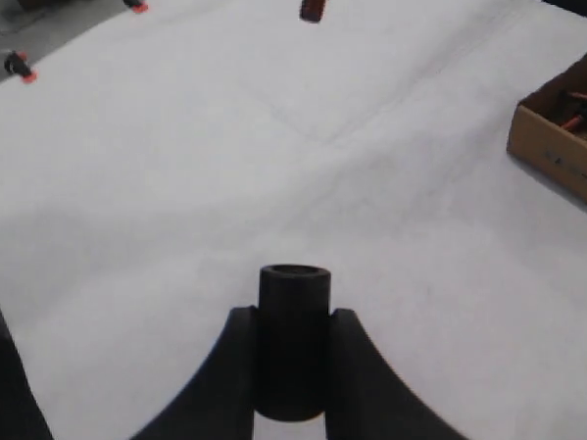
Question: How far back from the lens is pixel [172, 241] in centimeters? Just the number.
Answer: 42.9

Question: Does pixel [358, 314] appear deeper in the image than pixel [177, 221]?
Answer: no

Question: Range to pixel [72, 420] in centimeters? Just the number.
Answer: 36.3

